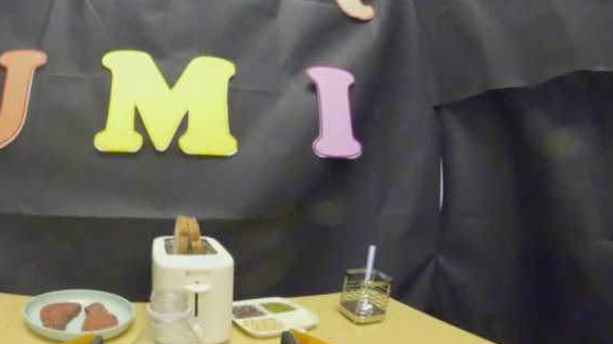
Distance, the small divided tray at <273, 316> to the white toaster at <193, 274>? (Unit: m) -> About 0.229 meters
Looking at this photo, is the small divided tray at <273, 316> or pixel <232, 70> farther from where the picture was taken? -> Pixel <232, 70>
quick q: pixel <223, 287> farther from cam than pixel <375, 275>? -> No
